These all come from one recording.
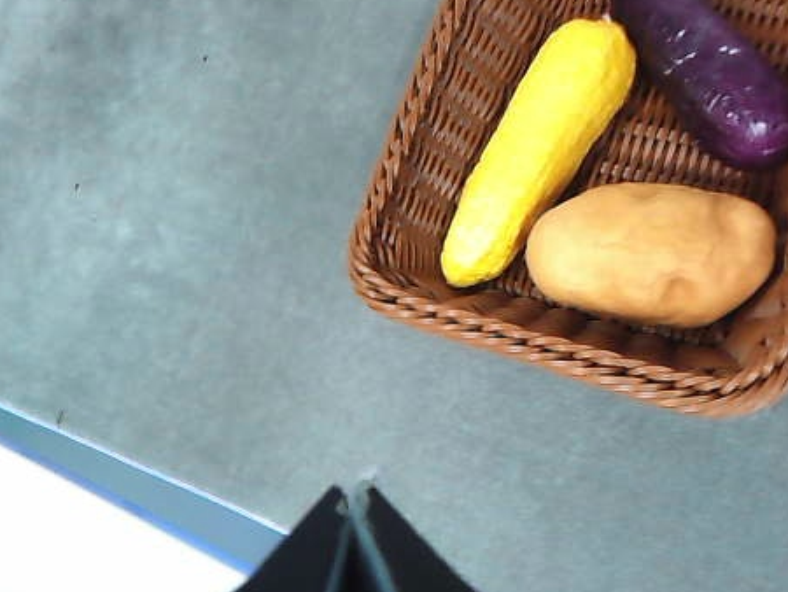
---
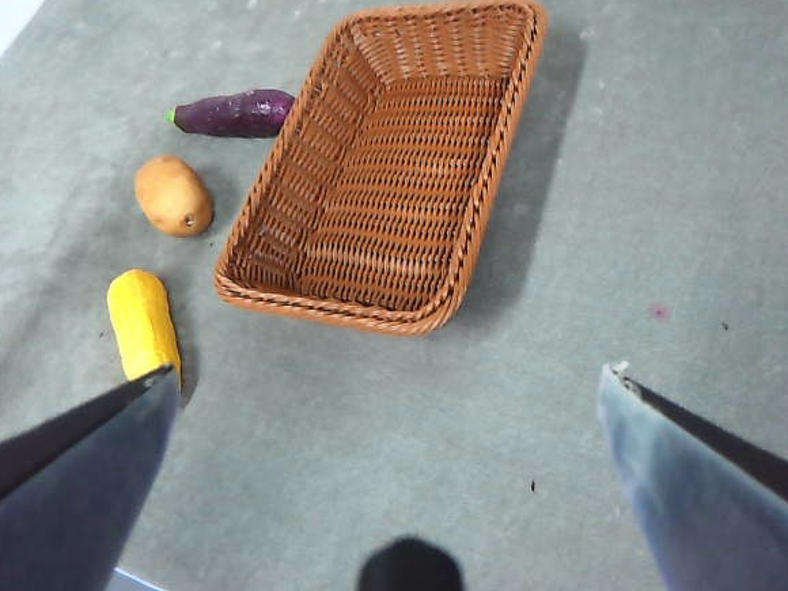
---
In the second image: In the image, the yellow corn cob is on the left.
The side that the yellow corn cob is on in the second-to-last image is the right.
